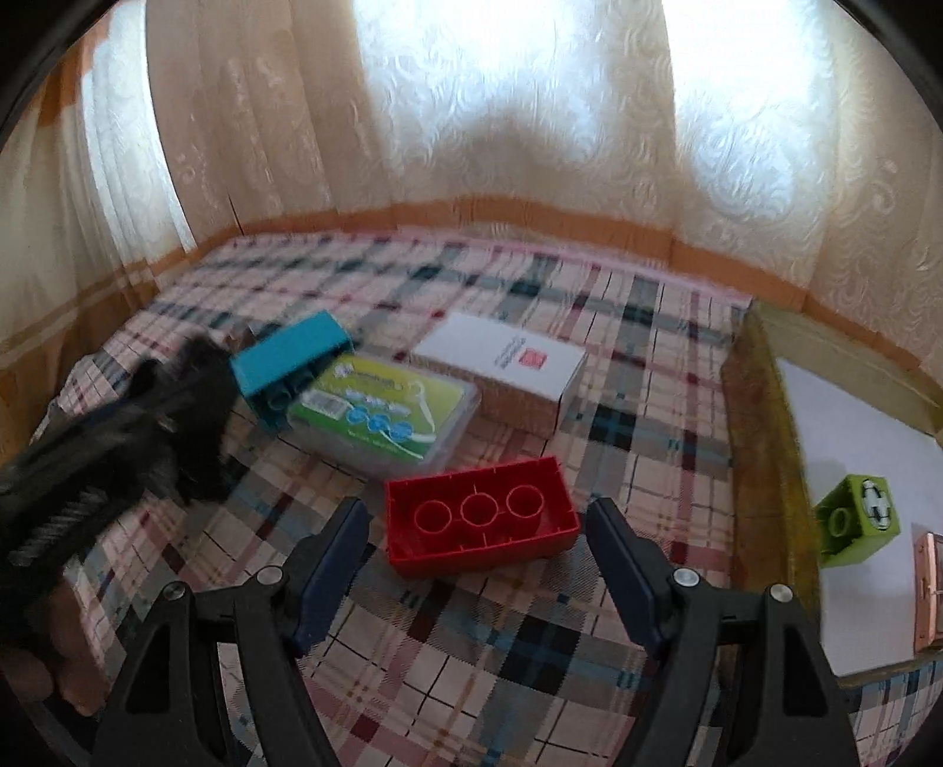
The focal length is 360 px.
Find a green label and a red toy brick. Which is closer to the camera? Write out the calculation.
Green label: at (382, 413), depth ~ 14.5 cm
Red toy brick: at (480, 518), depth ~ 12.4 cm
Comparison: 12.4 < 14.5
Closer: red toy brick
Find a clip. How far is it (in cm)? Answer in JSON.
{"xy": [195, 382], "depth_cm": 10.6}
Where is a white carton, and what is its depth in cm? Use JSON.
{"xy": [508, 364], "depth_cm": 16.1}
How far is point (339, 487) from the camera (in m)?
0.151
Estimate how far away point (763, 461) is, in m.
0.110
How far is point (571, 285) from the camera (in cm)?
25.7
